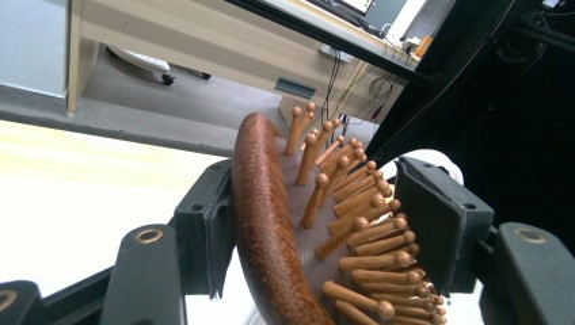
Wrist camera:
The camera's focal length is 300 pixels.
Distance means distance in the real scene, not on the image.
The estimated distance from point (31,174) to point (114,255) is 0.10 m.
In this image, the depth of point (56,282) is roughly 0.17 m.
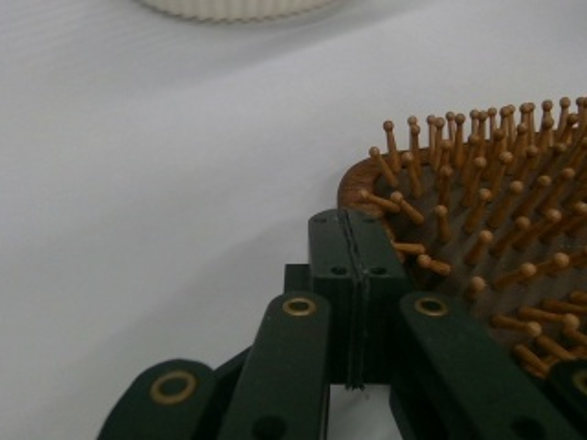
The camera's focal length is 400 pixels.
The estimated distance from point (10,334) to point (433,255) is 0.12 m.
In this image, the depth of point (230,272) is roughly 0.12 m.
